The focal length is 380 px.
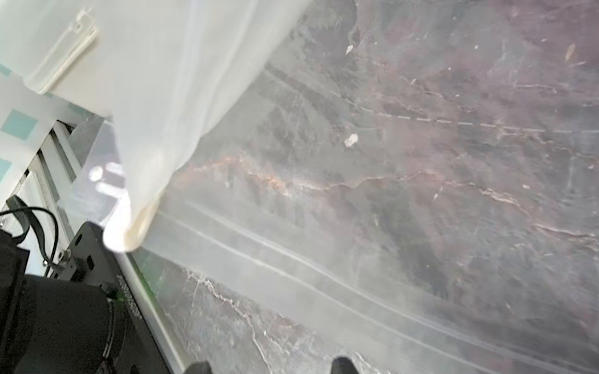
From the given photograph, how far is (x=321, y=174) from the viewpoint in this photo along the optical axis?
0.716 feet

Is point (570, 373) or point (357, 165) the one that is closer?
point (570, 373)

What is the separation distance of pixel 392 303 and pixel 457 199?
0.169 ft

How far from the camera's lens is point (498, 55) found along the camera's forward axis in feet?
0.610

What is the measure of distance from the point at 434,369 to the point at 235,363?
10.3cm

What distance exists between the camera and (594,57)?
16.4cm

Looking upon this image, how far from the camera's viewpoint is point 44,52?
0.981 ft

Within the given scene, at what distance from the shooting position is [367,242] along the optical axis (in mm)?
191

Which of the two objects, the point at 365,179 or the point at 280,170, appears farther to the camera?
the point at 280,170

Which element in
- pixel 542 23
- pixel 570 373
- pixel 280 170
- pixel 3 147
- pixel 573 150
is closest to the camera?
pixel 570 373

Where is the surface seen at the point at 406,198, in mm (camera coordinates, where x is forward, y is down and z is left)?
(187, 5, -50)

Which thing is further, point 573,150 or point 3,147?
point 3,147

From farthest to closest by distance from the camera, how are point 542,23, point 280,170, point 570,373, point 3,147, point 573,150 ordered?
point 3,147 → point 280,170 → point 542,23 → point 573,150 → point 570,373

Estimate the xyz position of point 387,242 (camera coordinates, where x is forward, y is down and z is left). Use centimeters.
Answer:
(18.5, 2.4, -4.0)

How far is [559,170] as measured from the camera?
15.8 cm

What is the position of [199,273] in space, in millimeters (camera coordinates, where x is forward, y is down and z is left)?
(244, 51, 65)

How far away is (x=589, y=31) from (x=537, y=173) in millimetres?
62

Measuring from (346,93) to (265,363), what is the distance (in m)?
0.146

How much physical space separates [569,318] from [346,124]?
0.128m

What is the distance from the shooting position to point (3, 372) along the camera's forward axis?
179 mm

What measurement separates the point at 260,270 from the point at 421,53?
0.142 metres

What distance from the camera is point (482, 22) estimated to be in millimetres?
196

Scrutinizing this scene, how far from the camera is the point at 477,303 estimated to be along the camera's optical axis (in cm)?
15.8
